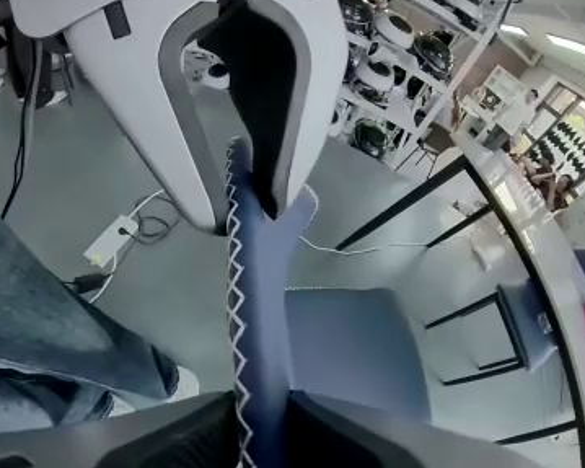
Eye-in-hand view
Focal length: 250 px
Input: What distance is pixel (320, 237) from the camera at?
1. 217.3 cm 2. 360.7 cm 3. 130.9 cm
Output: 3
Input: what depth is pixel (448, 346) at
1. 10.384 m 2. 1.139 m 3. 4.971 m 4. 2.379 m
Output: 2
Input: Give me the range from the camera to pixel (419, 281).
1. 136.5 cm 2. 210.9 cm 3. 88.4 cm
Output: 1
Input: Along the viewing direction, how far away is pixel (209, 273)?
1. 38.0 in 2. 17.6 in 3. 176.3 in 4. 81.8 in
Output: 1
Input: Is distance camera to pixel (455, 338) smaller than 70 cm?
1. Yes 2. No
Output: 2
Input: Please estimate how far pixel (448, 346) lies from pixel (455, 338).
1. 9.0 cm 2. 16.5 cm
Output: 1
